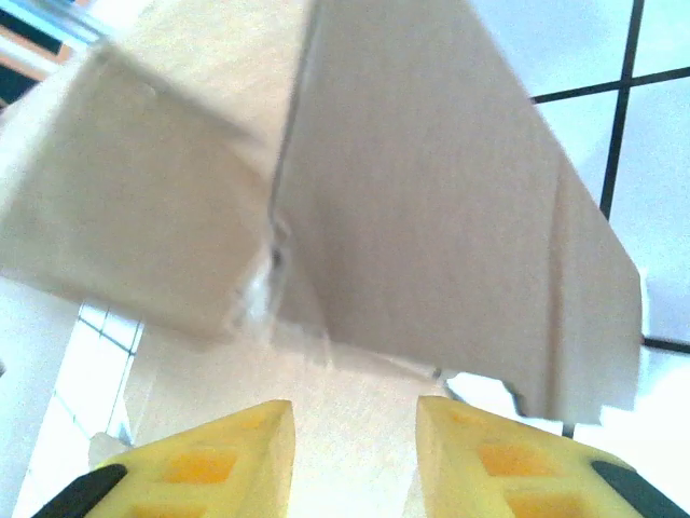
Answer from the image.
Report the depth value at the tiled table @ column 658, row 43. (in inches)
Maybe 6.4 in.

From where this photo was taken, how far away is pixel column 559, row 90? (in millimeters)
Looks like 186 mm.

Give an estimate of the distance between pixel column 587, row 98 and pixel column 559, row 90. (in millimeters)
approx 14 mm

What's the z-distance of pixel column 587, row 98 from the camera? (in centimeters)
It's about 17.7 cm away.

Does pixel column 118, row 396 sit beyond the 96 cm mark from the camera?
no

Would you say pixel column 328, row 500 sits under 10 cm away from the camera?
no

